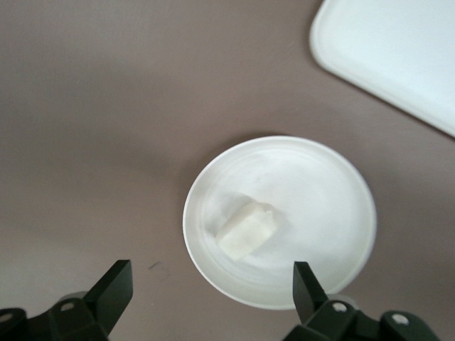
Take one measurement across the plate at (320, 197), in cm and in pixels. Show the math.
Real span ≈ 19.5 cm
Opposite edges: (190, 254), (368, 188)
Apparent span = √((368 − 190)² + (254 − 188)²) = 190 px
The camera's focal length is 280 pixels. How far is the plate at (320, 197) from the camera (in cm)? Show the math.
Distance from the camera = focal length × real span ÷ apparent span = 280 × 19.5 ÷ 190 = 28.7 cm
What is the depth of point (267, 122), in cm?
28.0
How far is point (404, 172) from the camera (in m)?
0.28
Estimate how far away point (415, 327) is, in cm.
9.3
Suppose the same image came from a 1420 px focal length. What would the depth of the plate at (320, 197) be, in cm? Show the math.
Distance from the camera = focal length × real span ÷ apparent span = 1420 × 19.5 ÷ 190 = 145.7 cm
